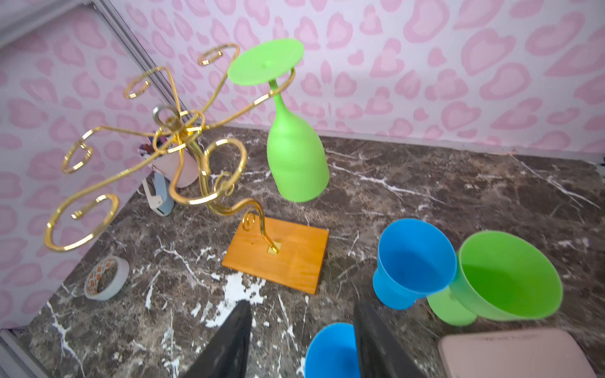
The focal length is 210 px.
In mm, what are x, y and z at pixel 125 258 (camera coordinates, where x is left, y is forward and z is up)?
(455, 548, -166)

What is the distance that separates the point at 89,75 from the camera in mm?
585

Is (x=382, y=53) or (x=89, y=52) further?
(x=89, y=52)

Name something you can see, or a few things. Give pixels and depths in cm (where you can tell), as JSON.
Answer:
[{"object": "wine glass rack", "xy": [278, 255]}, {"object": "green wine glass", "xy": [296, 164]}, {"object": "blue goblet", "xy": [330, 350], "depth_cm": 24.4}, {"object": "green goblet", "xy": [504, 281], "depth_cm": 26.4}]

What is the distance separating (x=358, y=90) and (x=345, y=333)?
1.588 ft

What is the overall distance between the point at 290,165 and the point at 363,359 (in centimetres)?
20.1

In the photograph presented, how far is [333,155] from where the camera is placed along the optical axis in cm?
57.6

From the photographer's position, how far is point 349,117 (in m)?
0.59

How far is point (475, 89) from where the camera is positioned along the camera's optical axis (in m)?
0.43

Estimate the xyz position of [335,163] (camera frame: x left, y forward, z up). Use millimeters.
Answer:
(-91, 557, 64)

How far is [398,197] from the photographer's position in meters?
0.47

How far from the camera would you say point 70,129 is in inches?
22.46

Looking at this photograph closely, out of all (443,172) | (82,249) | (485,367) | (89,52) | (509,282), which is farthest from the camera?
(82,249)

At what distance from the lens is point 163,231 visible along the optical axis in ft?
1.86

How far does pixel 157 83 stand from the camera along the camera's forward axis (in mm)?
725

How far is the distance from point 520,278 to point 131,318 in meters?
0.68

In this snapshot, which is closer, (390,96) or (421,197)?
(421,197)

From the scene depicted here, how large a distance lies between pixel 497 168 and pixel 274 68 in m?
0.52
